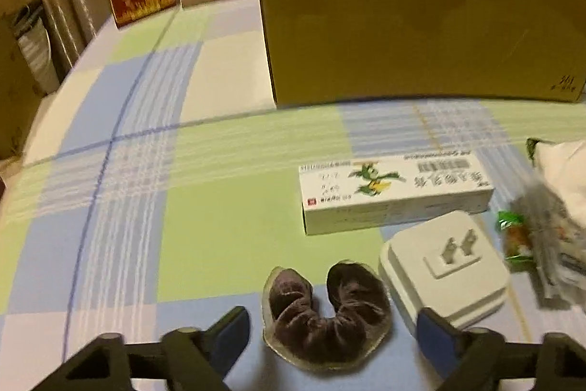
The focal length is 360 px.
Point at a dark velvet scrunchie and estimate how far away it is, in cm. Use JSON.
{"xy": [299, 334], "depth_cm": 15.1}
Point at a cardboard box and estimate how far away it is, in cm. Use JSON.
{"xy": [344, 195], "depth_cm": 21.1}
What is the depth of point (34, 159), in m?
0.277
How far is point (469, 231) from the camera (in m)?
0.186
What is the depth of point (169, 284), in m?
0.204
